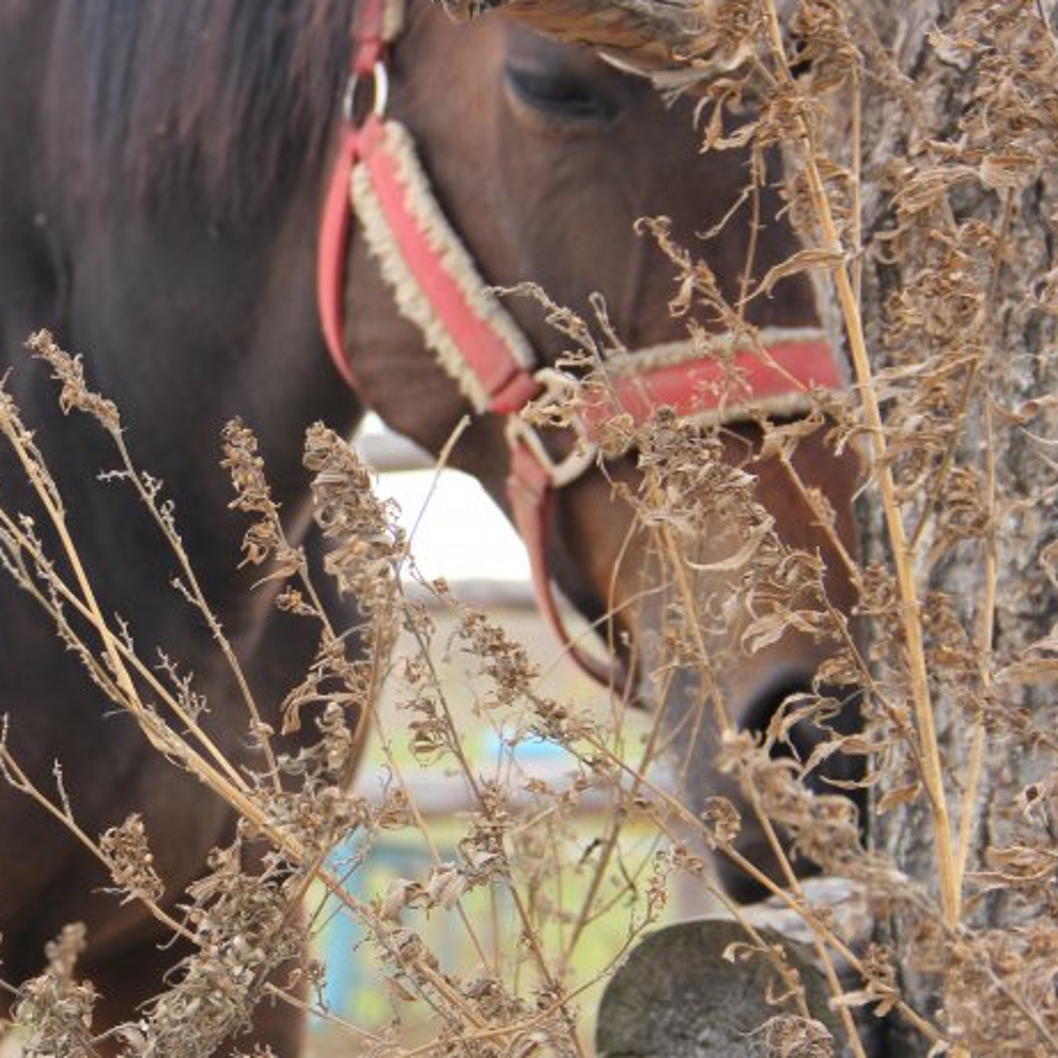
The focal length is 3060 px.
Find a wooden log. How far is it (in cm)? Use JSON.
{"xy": [714, 1031], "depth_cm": 147.3}
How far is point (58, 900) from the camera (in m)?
1.819
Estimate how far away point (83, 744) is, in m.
1.800
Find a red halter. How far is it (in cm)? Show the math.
Pixel: (496, 340)
Endpoints: (338, 154), (717, 423)
Size in pixels = √((717 - 338)² + (423 - 154)²) = 465 px
Physical size ≈ 25.9 cm
Distance = focal length · physical size / size in pixels = 3060 · 25.9 / 465 = 170.4 cm
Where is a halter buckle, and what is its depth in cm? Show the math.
Pixel: (540, 448)
Endpoints: (540, 370), (563, 487)
Size in pixels = √((563 - 540)² + (487 - 370)²) = 119 px
Physical size ≈ 6.5 cm
Distance = focal length · physical size / size in pixels = 3060 · 6.5 / 119 = 167.1 cm
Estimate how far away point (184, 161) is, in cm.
182.9
